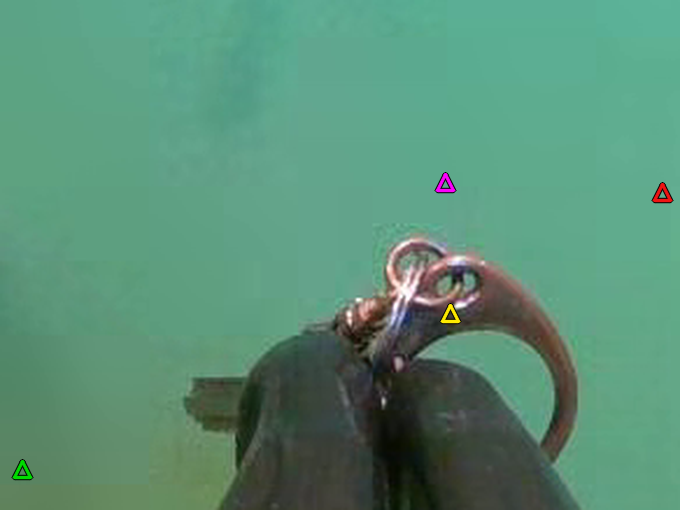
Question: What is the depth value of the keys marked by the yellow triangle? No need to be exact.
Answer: 0.11 metres

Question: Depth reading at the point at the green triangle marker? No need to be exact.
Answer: 0.16 metres

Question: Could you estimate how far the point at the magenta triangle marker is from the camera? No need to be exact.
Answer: 0.16 metres

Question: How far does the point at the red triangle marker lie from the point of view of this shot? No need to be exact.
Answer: 0.16 metres

